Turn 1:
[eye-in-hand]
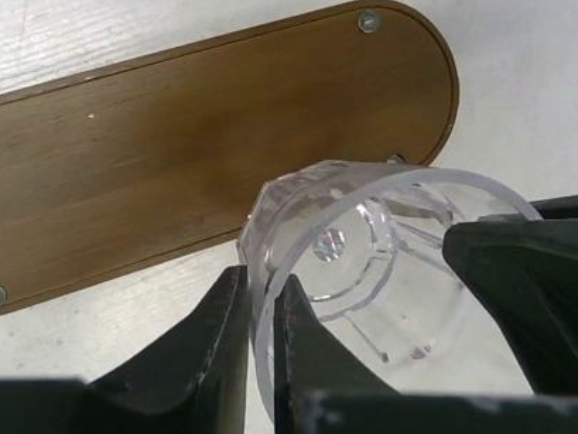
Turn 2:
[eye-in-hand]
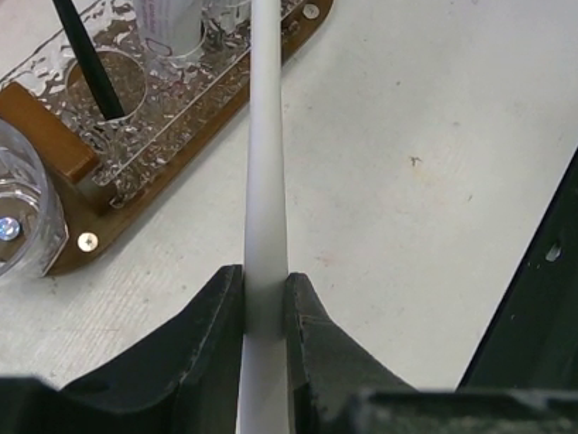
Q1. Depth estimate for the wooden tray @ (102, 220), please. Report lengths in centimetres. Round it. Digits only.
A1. 33

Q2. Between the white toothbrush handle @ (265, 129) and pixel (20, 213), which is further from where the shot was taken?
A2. pixel (20, 213)

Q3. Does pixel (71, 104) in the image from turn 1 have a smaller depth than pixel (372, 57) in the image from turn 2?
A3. Yep.

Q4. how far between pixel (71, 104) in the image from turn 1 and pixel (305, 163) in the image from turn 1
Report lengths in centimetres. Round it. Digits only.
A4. 12

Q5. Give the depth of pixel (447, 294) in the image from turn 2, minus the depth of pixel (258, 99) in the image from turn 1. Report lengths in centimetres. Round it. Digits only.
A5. 12

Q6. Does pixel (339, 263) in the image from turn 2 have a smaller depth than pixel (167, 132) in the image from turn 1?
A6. Nope.

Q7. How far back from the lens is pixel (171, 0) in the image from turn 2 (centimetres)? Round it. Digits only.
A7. 25

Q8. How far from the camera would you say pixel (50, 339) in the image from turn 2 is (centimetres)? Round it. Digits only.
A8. 34

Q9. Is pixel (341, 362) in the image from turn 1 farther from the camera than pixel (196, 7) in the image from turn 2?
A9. Nope.

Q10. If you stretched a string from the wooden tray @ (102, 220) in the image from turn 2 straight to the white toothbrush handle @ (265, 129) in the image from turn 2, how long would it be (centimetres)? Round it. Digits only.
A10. 22

